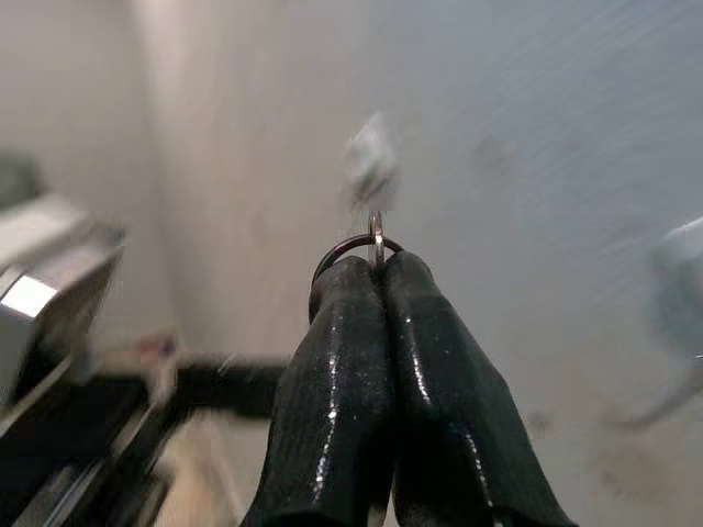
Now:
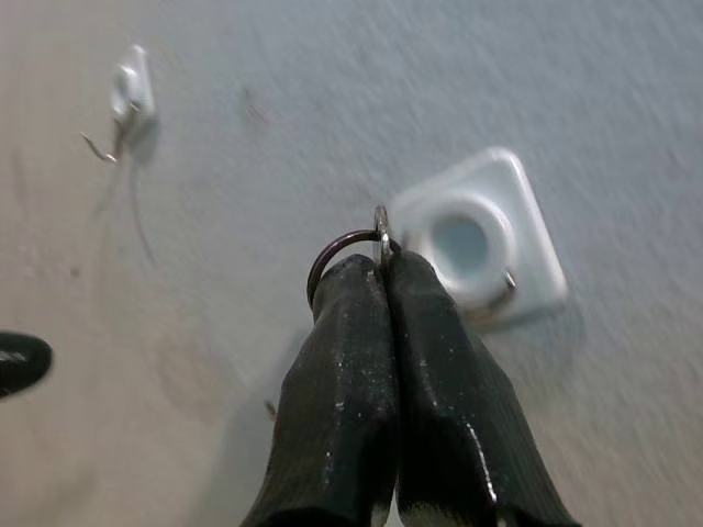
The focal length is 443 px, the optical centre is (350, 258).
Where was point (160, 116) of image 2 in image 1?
[397, 170]
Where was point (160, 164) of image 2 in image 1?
[401, 209]
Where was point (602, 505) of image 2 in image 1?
out of view
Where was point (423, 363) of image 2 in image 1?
on the gripper
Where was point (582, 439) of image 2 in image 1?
out of view
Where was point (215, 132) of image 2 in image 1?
[455, 179]
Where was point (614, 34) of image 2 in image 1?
out of view
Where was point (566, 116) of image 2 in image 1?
out of view
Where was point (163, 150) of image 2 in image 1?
[402, 198]
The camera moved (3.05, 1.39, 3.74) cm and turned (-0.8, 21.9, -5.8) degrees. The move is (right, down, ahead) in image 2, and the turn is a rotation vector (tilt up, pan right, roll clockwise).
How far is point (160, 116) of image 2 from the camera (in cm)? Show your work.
In image 1: (397, 170)
Lens distortion: small
Without the rotation = (397, 170) rotated by (0.8, -21.9, 5.8) degrees = (234, 157)
Shift in x = 234 - 160 = 74 px
Pixels from centre = 234 - 350 = -116 px
Depth = (focal length × move right - pixels from centre × move ahead) / shift = (443 × 3.05 - (-116) × 3.74) / 74 = (1351.15 - (-433.84)) / 74 = 1784.99 / 74 = 24.1 cm
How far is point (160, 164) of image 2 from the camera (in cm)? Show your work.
In image 1: (401, 209)
Lens distortion: small
Without the rotation = (401, 209) rotated by (0.8, -21.9, 5.8) degrees = (234, 198)
Shift in x = 234 - 160 = 74 px
Pixels from centre = 234 - 350 = -116 px
Depth = (focal length × move right - pixels from centre × move ahead) / shift = (443 × 3.05 - (-116) × 3.74) / 74 = (1351.15 - (-433.84)) / 74 = 1784.99 / 74 = 24.1 cm
